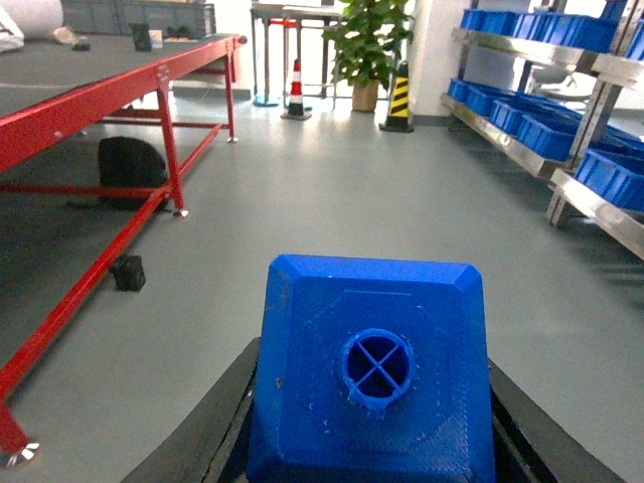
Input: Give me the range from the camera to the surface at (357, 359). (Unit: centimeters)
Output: ~7.1 cm
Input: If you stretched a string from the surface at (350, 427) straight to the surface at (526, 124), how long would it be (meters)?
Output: ~2.960 m
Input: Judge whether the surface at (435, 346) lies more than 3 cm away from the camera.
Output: yep
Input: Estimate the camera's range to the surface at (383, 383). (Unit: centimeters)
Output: ~7.1 cm
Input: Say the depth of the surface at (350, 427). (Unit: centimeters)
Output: ~6.8 cm
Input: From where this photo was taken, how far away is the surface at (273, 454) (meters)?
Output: ~0.066 m
